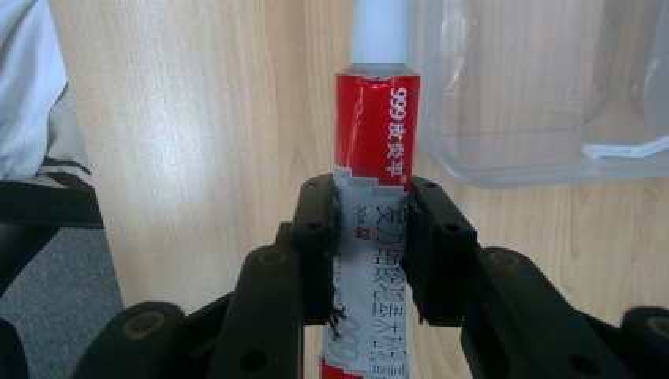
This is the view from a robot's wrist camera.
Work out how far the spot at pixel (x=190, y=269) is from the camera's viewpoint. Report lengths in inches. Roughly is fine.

roughly 9 inches

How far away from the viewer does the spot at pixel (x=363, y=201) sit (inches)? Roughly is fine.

roughly 4 inches

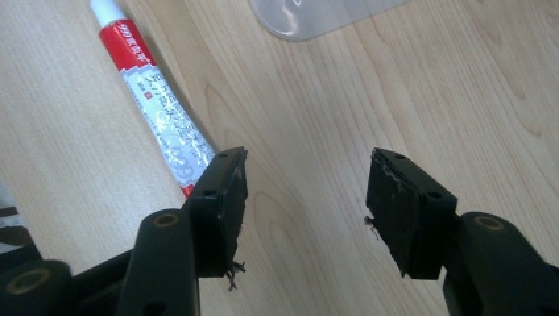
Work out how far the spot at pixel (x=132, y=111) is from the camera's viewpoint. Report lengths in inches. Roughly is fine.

roughly 7 inches

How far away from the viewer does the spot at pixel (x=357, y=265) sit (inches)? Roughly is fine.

roughly 8 inches

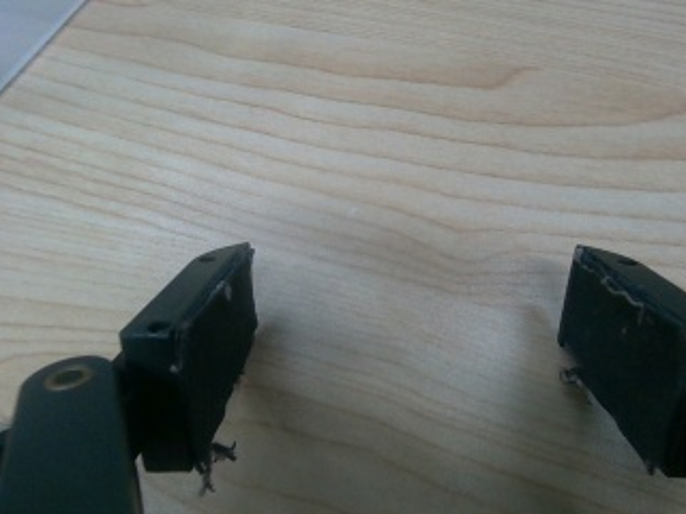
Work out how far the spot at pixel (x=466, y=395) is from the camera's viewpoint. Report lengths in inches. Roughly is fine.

roughly 4 inches

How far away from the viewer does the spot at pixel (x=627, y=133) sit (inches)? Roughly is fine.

roughly 5 inches

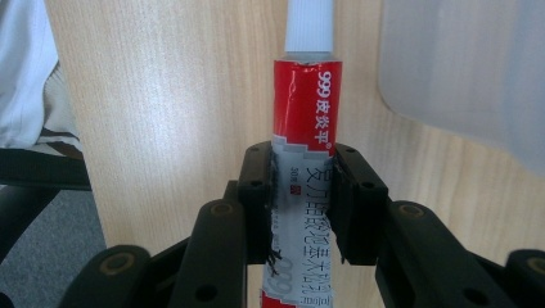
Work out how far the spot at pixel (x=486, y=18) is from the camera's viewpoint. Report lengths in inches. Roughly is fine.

roughly 6 inches

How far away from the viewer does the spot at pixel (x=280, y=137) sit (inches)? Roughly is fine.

roughly 4 inches

